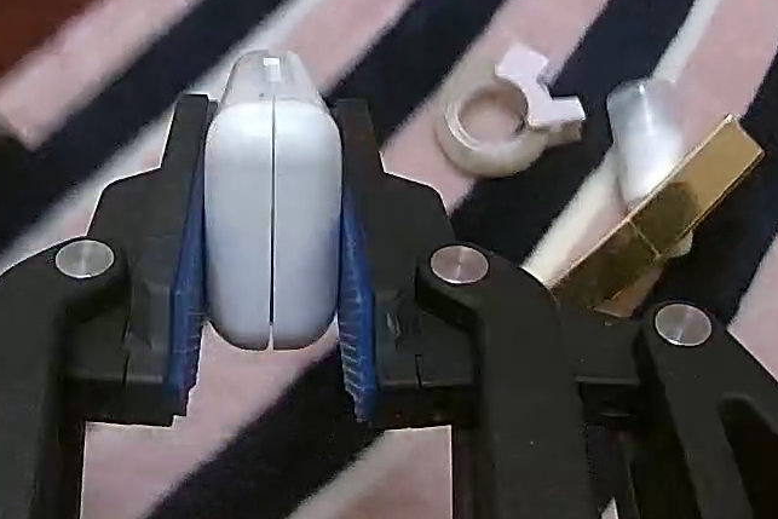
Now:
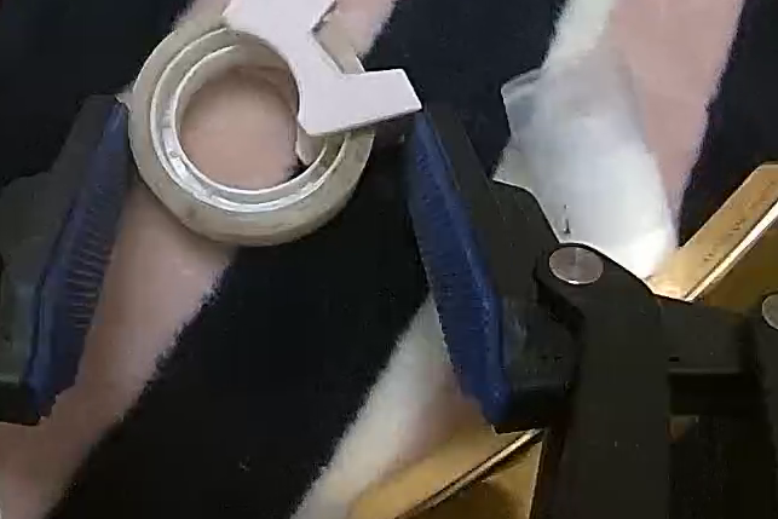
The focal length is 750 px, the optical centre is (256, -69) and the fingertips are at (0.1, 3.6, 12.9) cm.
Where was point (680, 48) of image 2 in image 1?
[722, 90]
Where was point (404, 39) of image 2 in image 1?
[573, 80]
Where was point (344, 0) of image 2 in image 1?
[548, 61]
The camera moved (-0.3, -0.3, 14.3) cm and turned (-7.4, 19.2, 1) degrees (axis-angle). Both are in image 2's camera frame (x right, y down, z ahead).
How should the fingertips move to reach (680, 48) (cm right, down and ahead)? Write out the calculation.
Same point in image 1: (722, 90)
Lens distortion: too large to triangulate
Depth by eye ~ 14.0 cm
Right of the camera ~ 9.0 cm
Down from the camera ~ 2.5 cm
Offset = (right, down, depth) - fingertips = (9.0, 2.5, 14.0) - (0.1, 3.6, 12.9) = (8.9, -1.1, 1.1) cm
Is that point where the fingertips would close? no
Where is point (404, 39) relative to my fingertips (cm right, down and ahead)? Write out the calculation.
Same point in image 1: (573, 80)
Lens distortion: too large to triangulate
Depth by eye ~ 14.0 cm
Right of the camera = (x - centre x) * depth / focal length = (404 - 256) * 14.0 / 750 = 2.8 cm
Down from the camera = (y - centre y) * depth / focal length = (39 - (-69)) * 14.0 / 750 = 2.0 cm
Offset = (right, down, depth) - fingertips = (2.8, 2.0, 14.0) - (0.1, 3.6, 12.9) = (2.7, -1.6, 1.1) cm
Is that point where the fingertips would close? maybe
